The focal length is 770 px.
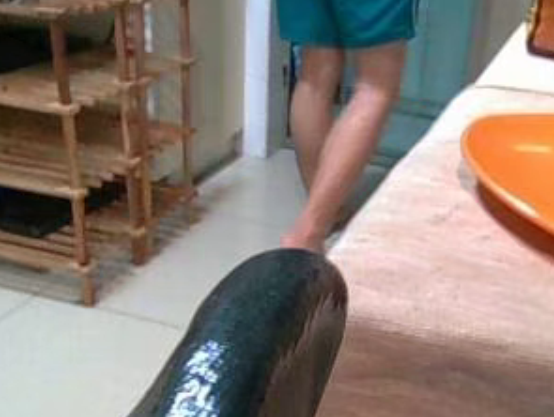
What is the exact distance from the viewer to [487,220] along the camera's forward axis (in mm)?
284

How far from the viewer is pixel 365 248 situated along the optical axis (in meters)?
0.260

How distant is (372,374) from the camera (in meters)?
0.224

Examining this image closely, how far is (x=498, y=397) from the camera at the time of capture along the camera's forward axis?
211 mm

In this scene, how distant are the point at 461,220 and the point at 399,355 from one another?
8.2cm

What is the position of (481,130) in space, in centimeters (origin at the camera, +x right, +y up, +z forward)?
(9.3, 3.5, 33.5)

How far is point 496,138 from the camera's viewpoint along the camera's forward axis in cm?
33.2

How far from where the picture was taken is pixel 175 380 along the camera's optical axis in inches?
2.83

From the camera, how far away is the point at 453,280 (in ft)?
0.789

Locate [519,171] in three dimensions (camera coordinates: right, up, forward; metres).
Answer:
(0.100, 0.015, 0.303)

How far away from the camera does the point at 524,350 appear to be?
8.20 inches

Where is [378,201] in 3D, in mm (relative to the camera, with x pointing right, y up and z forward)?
(41, 2, 302)

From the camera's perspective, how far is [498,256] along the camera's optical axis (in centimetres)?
25.8

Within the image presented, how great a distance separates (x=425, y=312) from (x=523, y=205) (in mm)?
70
